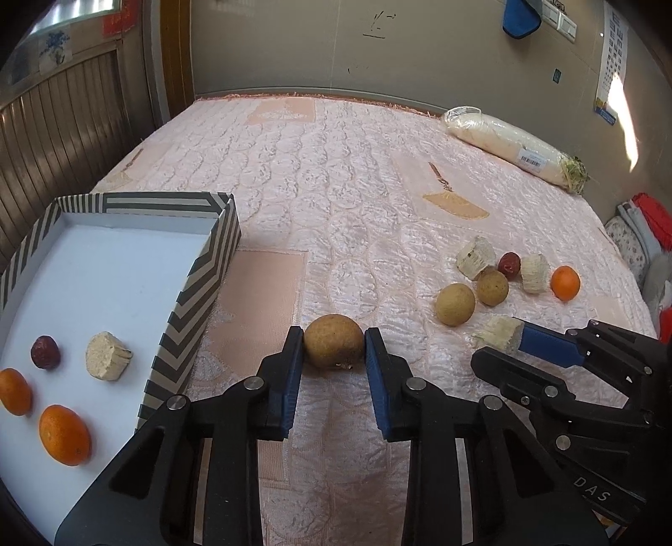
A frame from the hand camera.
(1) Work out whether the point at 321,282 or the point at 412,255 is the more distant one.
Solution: point at 412,255
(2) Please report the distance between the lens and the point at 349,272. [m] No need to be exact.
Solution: 0.16
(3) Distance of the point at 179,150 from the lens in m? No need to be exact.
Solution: 0.25
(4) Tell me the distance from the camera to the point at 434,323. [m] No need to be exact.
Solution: 0.14
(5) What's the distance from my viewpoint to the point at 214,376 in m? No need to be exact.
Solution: 0.11
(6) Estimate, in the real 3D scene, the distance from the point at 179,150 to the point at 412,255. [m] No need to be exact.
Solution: 0.29
